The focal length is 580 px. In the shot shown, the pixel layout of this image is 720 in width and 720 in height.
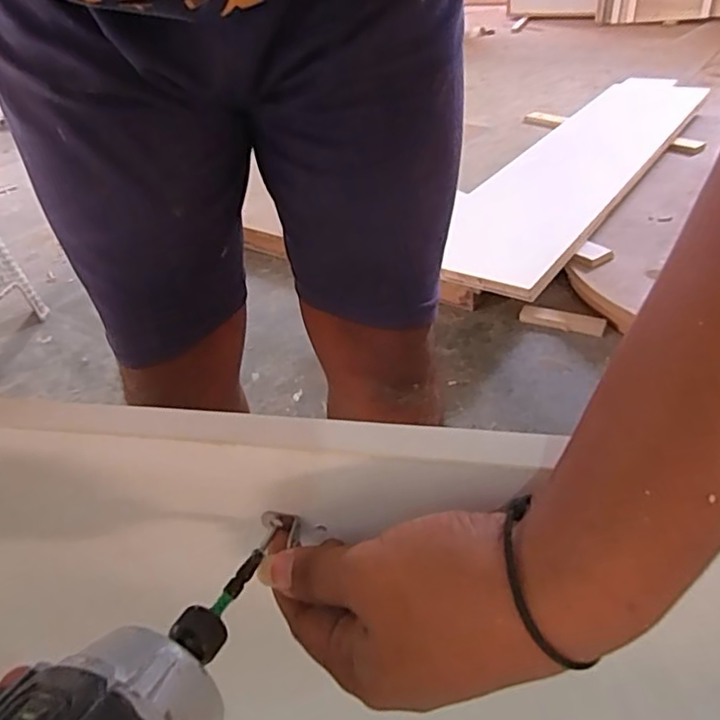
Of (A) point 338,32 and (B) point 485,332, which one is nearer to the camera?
(A) point 338,32

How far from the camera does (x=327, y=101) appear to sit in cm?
38.7

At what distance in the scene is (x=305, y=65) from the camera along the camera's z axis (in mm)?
382

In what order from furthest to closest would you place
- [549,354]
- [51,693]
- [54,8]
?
[549,354], [54,8], [51,693]

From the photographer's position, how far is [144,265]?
0.42 meters

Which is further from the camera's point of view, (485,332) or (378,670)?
(485,332)

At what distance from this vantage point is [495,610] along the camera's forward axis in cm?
16.4

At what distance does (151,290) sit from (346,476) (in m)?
0.27

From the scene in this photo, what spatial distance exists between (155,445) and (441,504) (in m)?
0.12

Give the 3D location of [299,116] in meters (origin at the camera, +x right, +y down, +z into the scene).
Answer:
(-0.042, -0.168, 0.398)

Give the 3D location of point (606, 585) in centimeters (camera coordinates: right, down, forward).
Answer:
(6.4, 5.9, 15.1)

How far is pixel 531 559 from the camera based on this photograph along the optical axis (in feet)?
0.54

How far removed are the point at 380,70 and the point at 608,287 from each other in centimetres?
97.0

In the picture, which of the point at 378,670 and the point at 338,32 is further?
the point at 338,32

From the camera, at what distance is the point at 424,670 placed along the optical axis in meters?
0.18

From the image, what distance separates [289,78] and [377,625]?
0.35 meters

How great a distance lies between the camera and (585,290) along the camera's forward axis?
1.24 meters

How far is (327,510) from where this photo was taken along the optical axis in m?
0.24

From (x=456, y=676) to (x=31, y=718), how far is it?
11.6 cm

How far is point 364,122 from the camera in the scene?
0.39 m

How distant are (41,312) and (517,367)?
3.807ft

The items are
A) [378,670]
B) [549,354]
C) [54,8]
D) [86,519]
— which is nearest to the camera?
[378,670]

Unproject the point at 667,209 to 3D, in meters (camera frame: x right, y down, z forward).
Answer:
(0.786, -0.384, 1.476)
